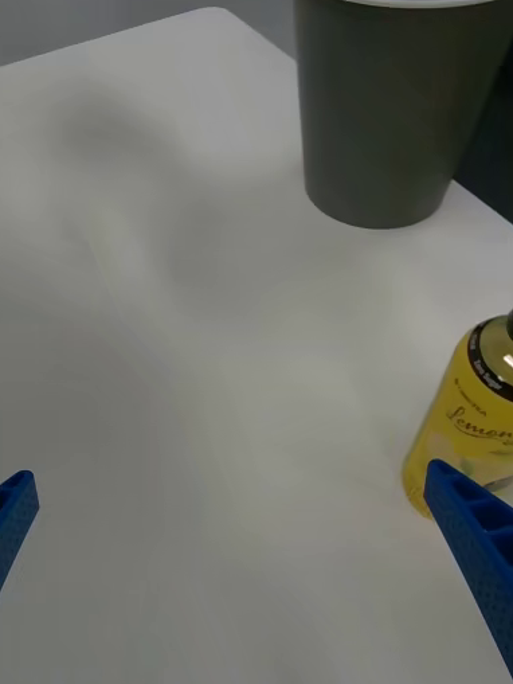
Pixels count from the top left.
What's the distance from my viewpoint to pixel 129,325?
It's about 49.4 centimetres away.

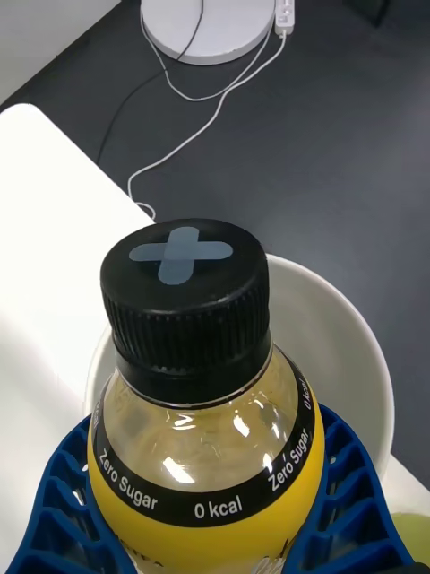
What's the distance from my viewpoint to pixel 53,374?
It's about 48.1 centimetres away.

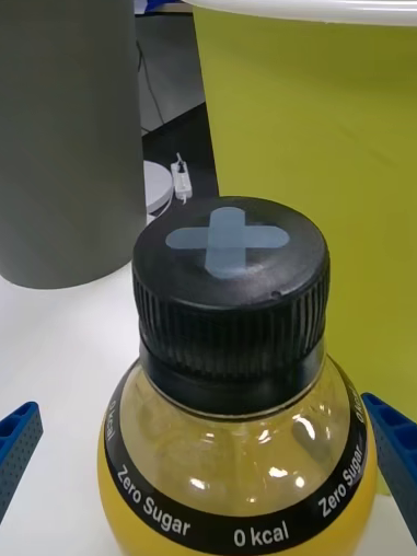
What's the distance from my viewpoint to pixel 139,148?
It's about 38.0 centimetres away.

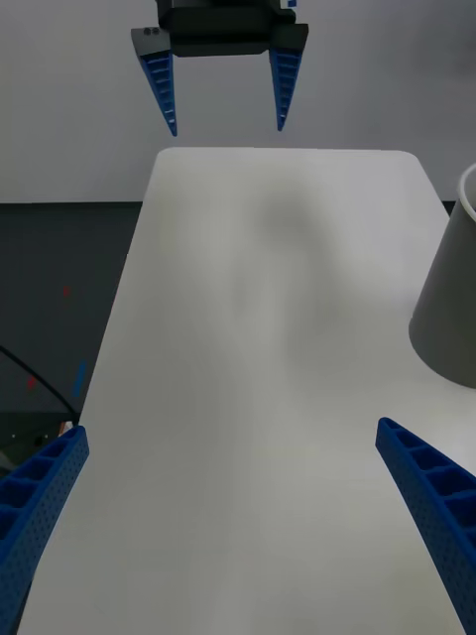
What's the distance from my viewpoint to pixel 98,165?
It's about 185.3 centimetres away.

